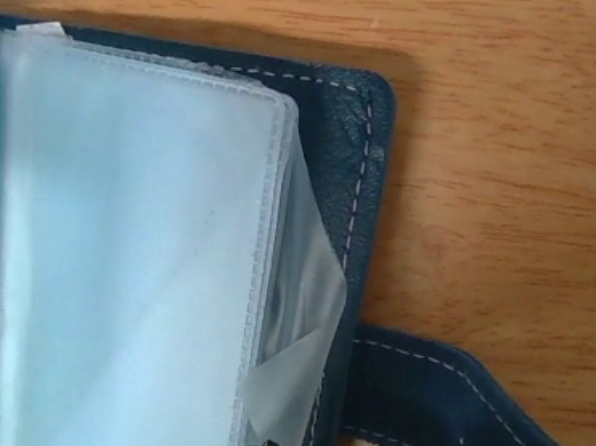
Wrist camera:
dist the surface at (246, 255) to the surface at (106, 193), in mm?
28 mm
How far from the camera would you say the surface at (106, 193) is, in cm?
10.8 cm
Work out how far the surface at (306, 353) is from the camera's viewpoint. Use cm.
10.0 cm
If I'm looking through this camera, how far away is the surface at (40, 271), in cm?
11.8 cm
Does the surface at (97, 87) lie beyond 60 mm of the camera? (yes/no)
yes
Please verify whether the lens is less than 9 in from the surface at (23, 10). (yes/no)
yes
